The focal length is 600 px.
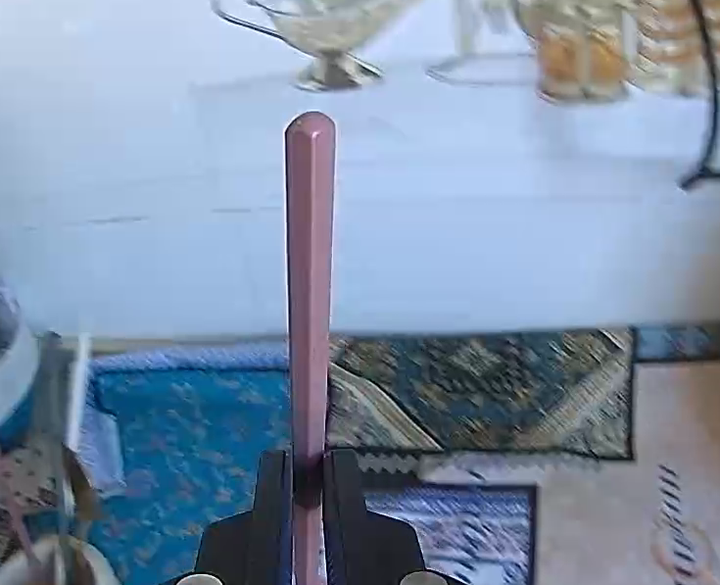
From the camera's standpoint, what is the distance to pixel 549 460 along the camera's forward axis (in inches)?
15.95

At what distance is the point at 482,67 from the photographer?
0.324m

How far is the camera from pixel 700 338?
0.395m

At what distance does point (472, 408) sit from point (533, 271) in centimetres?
12.0

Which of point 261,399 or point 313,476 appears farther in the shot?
point 261,399

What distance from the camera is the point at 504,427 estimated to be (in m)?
0.441

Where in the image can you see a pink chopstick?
[311,282]

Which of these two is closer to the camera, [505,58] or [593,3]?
[593,3]

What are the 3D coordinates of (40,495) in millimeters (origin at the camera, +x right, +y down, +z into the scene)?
(-263, 168, 432)

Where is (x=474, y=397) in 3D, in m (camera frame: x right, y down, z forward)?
(0.089, 0.080, 0.456)

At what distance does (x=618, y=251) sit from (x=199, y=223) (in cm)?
29.6

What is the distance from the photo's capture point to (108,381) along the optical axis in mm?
519

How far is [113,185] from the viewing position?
1.385 feet

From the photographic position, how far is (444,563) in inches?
14.04

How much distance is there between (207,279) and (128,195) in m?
0.090

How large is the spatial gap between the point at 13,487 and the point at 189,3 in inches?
16.01

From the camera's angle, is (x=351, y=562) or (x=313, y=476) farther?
(x=313, y=476)

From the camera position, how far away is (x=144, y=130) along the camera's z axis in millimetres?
389
